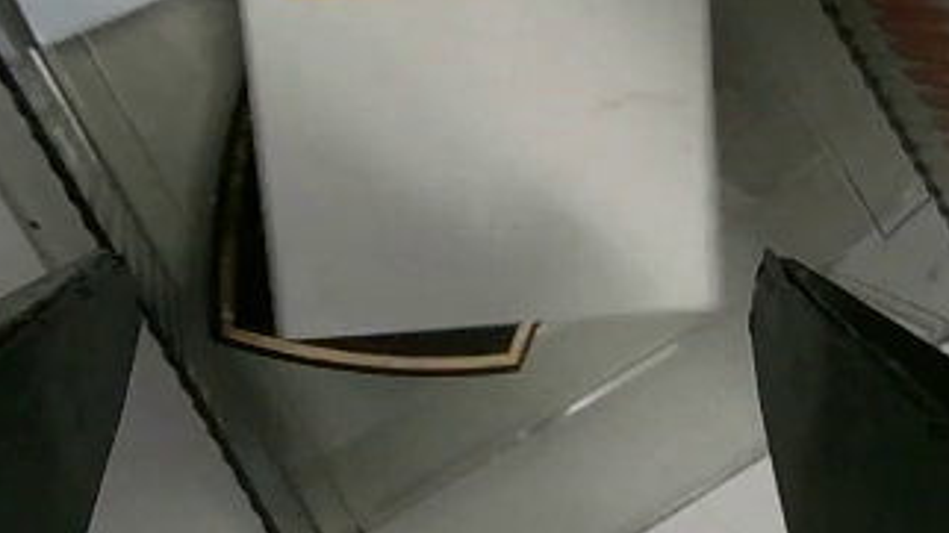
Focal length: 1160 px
**Question:** Current distance from fingertips to the point seen at (408, 351) (millimetres)? Roughly is fine.
**Answer:** 76 millimetres

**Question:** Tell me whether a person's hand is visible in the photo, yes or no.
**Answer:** No

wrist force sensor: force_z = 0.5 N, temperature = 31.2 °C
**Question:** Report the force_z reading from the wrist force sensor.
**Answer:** 0.5 N

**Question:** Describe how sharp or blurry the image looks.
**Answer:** Slightly blurry and soft

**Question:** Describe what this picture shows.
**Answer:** Two dark gripper fingers flank a plain pale square object that partly covers a black item with a gold-coloured border, over a greyish transparent-looking surface.

